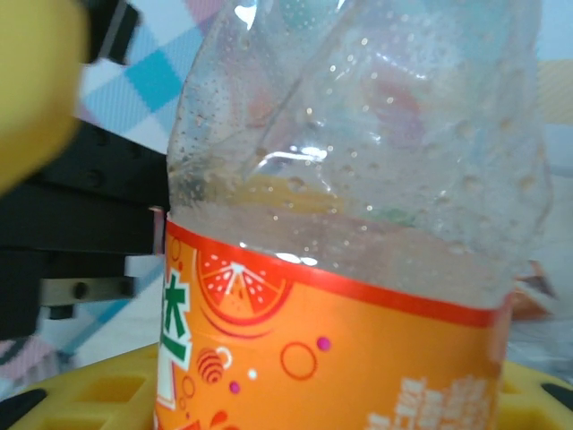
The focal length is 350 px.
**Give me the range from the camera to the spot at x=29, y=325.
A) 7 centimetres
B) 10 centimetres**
B)

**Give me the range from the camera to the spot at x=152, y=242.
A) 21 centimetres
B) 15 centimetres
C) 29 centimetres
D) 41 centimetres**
B)

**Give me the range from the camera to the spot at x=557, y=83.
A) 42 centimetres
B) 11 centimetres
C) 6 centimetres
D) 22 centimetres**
A)

